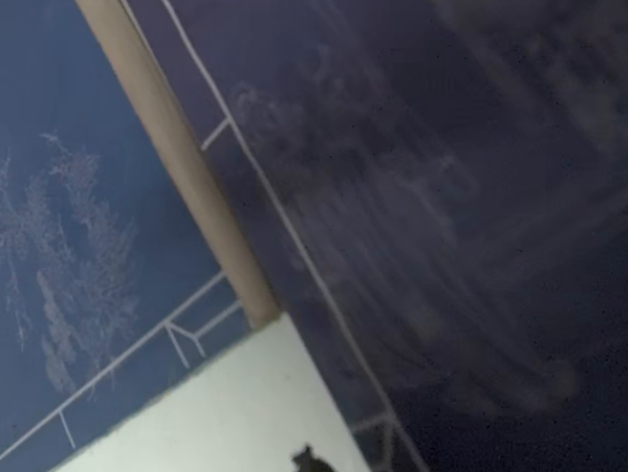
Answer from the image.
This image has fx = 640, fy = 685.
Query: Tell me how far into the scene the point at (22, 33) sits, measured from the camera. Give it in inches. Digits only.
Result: 5.7
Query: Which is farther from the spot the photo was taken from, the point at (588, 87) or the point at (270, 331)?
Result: point at (270, 331)
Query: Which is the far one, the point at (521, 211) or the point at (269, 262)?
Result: point at (269, 262)
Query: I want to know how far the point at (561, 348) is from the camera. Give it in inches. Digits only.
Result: 3.7
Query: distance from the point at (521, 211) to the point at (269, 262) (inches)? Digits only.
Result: 1.6
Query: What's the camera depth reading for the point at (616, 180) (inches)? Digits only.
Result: 3.4
